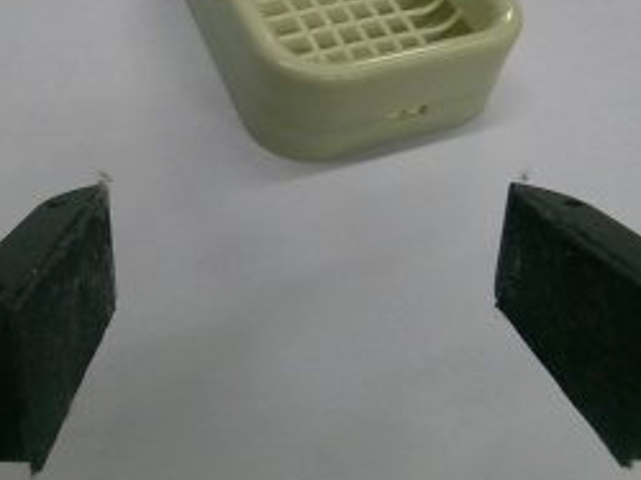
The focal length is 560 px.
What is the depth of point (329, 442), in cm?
12.3
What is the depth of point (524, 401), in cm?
13.0
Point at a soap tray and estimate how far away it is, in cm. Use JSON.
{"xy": [347, 8], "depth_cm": 18.3}
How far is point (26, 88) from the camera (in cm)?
17.8
